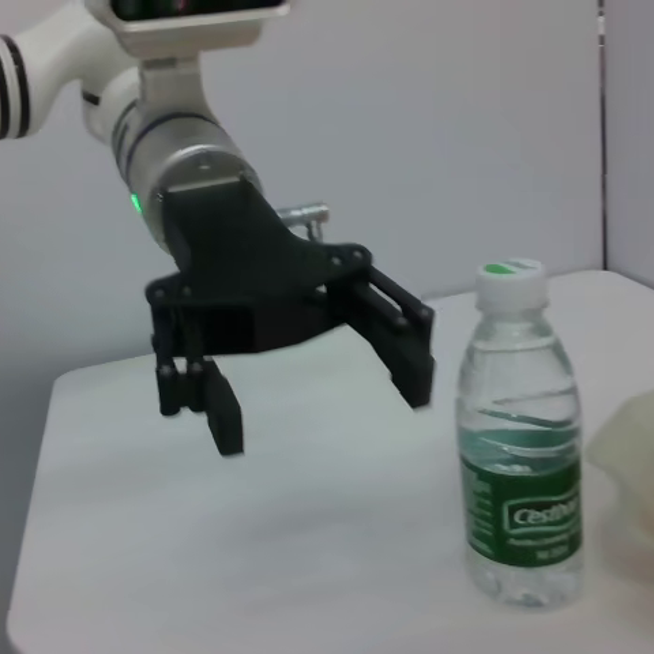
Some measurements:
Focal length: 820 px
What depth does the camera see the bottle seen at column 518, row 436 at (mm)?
394 mm
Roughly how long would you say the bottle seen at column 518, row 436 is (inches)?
7.1 in
